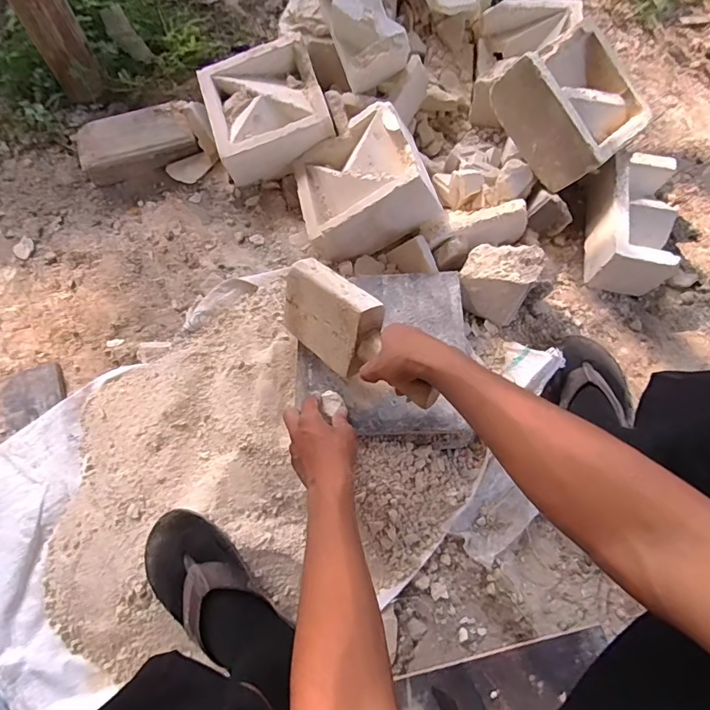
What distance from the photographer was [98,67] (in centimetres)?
90.5

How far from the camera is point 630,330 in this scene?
75.0cm

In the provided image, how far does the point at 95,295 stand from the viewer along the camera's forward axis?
808mm

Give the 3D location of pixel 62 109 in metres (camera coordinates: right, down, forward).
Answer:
(-0.590, -0.495, 0.940)

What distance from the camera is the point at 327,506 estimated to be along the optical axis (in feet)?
1.459

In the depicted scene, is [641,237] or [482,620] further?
[641,237]

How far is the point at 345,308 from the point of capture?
565mm

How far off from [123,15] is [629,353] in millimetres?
1114

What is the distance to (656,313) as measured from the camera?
0.760 m

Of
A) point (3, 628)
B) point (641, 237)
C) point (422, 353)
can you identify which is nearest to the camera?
point (422, 353)

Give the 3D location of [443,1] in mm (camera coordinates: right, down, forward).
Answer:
(164, -654, 862)

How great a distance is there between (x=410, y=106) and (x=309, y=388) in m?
0.570

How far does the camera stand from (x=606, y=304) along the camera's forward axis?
0.770 meters

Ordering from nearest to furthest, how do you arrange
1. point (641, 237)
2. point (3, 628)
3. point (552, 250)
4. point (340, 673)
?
point (340, 673), point (3, 628), point (641, 237), point (552, 250)

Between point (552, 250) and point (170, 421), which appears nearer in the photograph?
point (170, 421)

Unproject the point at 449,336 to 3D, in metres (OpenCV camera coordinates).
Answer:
(0.137, -0.027, 0.675)

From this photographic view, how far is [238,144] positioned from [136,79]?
0.333 meters

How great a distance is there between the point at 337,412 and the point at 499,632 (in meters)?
0.358

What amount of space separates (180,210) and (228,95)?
0.228 m

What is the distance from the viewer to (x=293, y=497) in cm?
62.3

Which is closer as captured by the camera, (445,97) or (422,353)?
(422,353)

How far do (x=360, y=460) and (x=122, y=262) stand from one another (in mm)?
556

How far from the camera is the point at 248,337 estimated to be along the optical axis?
0.708 metres
